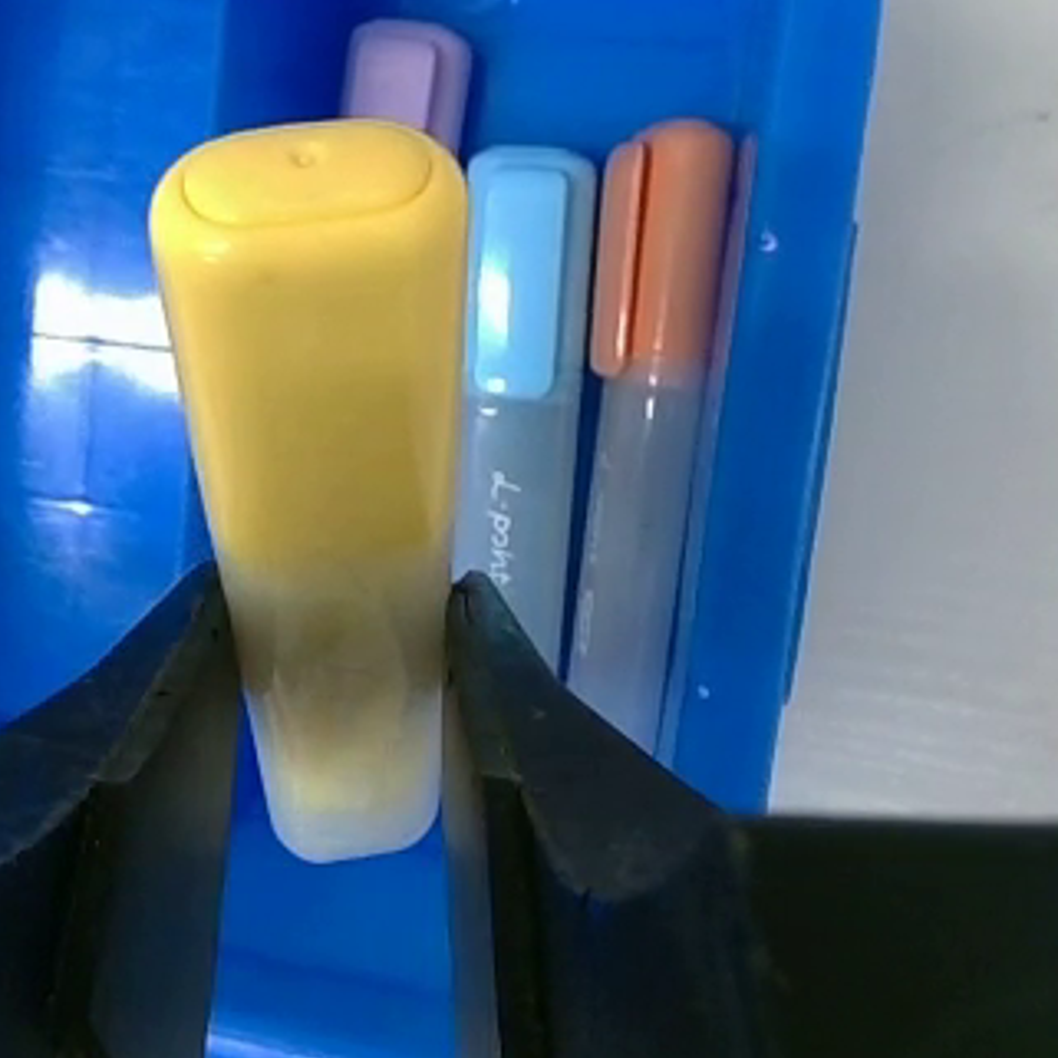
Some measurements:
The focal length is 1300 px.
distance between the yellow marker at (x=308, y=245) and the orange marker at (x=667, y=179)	13 centimetres
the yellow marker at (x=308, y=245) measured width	2 centimetres
